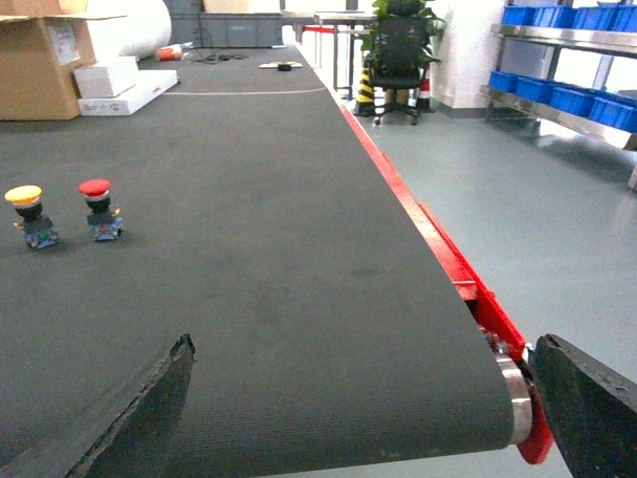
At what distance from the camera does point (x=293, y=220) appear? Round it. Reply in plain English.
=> It's about 65 cm away.
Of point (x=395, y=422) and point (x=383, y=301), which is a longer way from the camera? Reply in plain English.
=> Point (x=383, y=301), it's more distant.
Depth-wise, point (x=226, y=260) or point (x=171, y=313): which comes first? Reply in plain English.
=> The nearer one is point (x=171, y=313).
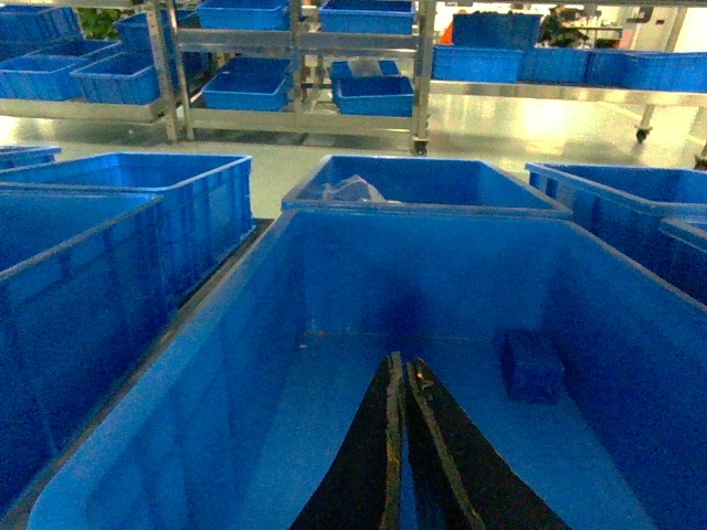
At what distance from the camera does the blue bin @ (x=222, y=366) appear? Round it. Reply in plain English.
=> It's about 26 cm away.
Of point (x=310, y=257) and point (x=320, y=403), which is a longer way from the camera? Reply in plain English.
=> Point (x=310, y=257), it's more distant.
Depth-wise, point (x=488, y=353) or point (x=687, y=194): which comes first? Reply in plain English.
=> The nearer one is point (x=488, y=353).
